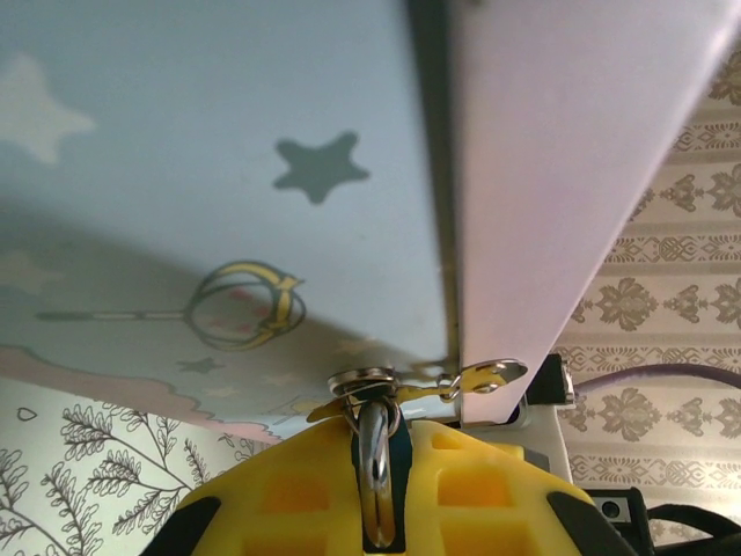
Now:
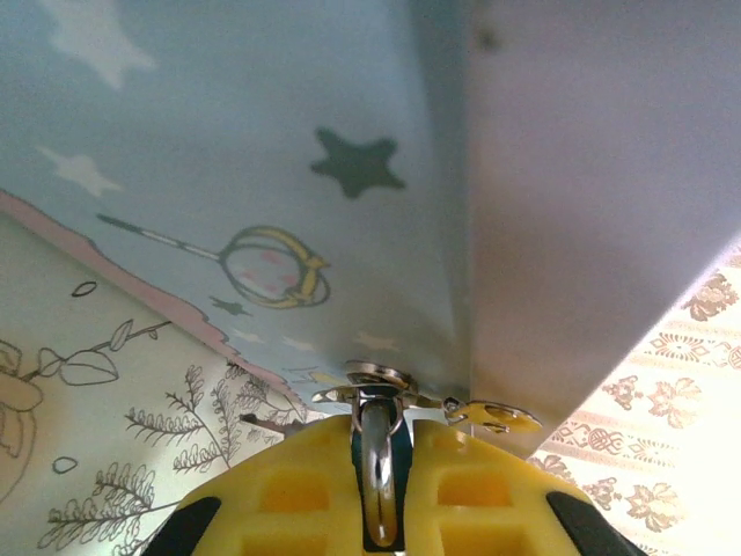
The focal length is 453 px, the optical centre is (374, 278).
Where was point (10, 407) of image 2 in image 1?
out of view
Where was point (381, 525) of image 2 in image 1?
moved
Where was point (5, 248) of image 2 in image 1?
out of view
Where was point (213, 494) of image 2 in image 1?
on the gripper
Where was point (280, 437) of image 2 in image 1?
hidden
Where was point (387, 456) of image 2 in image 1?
moved
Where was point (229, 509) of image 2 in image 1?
on the gripper
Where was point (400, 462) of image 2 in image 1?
on the gripper
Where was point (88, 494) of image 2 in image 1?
out of view
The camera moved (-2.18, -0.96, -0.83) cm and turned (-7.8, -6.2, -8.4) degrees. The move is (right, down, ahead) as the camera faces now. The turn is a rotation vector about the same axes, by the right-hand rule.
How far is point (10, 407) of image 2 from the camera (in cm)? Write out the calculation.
In image 1: out of view, so can't triangulate
Estimated depth ≈ 6.5 cm
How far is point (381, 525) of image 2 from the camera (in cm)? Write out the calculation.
In image 1: it moved, so can't triangulate
Estimated depth ≈ 6.8 cm
